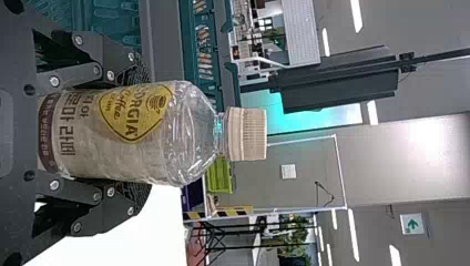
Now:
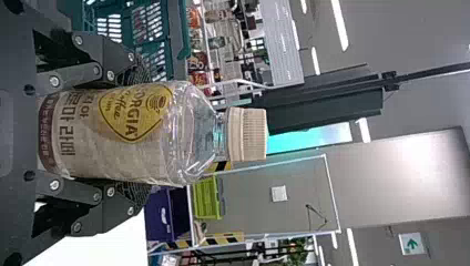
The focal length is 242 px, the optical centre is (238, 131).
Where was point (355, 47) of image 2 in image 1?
[367, 28]
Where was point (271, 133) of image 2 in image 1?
[284, 112]
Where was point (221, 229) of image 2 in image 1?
[233, 202]
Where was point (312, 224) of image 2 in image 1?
[319, 200]
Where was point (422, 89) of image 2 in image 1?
[436, 73]
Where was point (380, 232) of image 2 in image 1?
[382, 212]
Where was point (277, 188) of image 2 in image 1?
[287, 166]
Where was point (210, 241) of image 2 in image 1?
[220, 213]
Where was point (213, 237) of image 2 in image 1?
[223, 210]
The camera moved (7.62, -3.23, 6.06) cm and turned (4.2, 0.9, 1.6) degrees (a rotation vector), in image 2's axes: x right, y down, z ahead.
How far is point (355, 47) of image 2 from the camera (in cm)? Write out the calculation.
In image 1: (367, 28)
Lens distortion: small
Corrected for the turn = (367, 28) rotated by (-4.2, -0.9, -1.6) degrees = (356, 46)
Disparity in x = 356 - 355 = 1 px, too small to triangulate
Estimated depth: about 375.2 cm
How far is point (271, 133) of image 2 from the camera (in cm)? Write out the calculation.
In image 1: (284, 112)
Lens distortion: small
Corrected for the turn = (284, 112) rotated by (-4.2, -0.9, -1.6) degrees = (280, 129)
Disparity in x = 280 - 271 = 9 px, too small to triangulate
Estimated depth: about 159.7 cm
